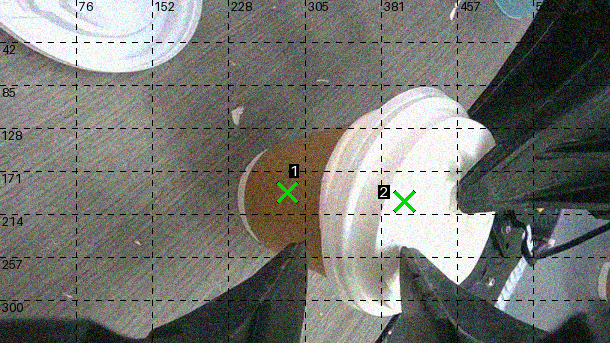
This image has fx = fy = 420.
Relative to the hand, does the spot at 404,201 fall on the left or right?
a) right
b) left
a)
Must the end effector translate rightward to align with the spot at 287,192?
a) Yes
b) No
b)
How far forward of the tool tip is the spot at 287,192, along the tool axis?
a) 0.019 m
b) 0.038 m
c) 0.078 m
b)
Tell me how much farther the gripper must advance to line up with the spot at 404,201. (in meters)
0.010 m
